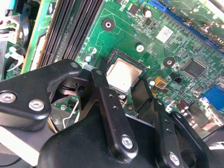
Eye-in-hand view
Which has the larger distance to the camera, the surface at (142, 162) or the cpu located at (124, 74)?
cpu located at (124, 74)
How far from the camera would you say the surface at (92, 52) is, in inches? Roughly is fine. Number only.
6
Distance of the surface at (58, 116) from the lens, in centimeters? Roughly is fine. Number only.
21
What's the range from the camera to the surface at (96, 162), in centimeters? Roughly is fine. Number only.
6
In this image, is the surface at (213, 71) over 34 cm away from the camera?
No.
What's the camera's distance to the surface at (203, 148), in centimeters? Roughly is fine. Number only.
9
